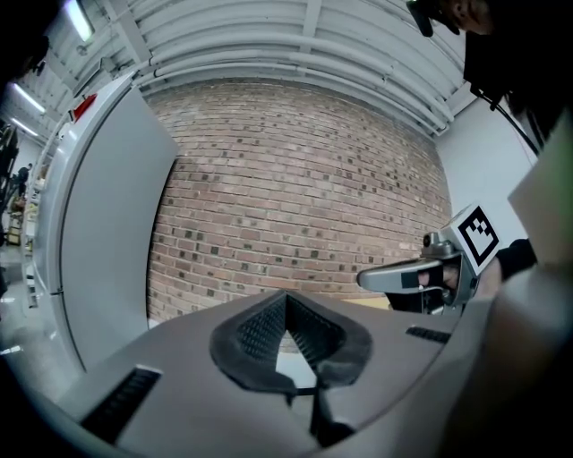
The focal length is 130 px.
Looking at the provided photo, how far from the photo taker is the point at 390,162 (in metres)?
0.887

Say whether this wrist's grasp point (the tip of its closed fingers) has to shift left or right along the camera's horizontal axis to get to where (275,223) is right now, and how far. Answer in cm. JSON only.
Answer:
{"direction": "left", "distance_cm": 6.1}

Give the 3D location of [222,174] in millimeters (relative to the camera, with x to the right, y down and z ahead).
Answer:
(-374, -307, 735)

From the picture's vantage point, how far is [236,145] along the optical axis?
2.530ft

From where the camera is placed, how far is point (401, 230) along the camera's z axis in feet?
2.642

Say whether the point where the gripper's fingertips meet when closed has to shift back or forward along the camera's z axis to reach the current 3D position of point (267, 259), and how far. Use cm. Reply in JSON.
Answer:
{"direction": "forward", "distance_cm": 58.3}

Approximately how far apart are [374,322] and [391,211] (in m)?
1.057

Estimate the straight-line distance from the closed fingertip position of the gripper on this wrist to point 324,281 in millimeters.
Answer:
681

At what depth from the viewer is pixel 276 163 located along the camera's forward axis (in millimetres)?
777

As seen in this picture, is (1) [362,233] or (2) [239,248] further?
(1) [362,233]

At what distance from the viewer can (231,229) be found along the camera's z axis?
0.696 metres

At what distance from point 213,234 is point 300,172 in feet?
2.030

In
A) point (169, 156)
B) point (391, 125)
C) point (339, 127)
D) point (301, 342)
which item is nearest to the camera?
point (301, 342)

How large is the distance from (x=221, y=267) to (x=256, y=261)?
19.3 centimetres

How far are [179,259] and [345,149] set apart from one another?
128.6cm

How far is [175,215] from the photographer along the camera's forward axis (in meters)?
0.672

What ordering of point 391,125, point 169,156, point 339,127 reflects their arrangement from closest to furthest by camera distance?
point 169,156, point 339,127, point 391,125

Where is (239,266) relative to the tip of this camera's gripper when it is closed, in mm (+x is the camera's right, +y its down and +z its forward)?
(-248, 158, 564)

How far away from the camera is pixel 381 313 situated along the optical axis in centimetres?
6.0

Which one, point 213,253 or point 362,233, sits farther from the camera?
point 362,233

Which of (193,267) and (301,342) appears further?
(193,267)

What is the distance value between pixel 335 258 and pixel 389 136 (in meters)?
1.258

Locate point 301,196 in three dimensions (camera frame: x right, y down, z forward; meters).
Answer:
(0.092, -0.172, 0.761)

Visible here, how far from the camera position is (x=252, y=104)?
0.841 metres

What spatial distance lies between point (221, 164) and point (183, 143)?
0.393 m

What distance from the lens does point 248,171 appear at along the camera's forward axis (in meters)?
0.752

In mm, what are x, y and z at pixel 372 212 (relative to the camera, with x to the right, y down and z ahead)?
(570, -90, 795)
